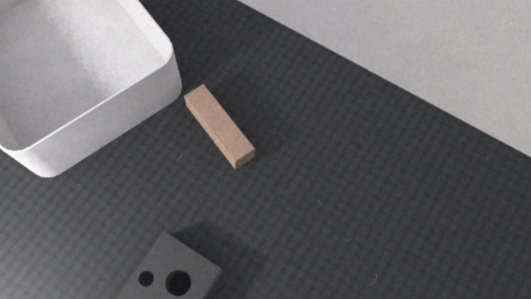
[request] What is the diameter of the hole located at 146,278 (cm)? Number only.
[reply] 2.2
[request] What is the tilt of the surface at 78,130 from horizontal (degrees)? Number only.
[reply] 90
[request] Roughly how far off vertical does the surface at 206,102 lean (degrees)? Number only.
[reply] 90
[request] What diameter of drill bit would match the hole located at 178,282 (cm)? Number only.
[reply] 3.6
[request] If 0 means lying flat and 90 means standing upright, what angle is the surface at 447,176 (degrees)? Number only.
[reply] 0
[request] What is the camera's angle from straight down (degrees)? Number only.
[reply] 22
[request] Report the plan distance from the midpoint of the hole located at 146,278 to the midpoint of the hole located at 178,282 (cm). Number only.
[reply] 4.6
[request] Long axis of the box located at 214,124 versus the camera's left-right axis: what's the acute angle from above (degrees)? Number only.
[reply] 53
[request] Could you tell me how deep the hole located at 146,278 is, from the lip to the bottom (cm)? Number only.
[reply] 1.8
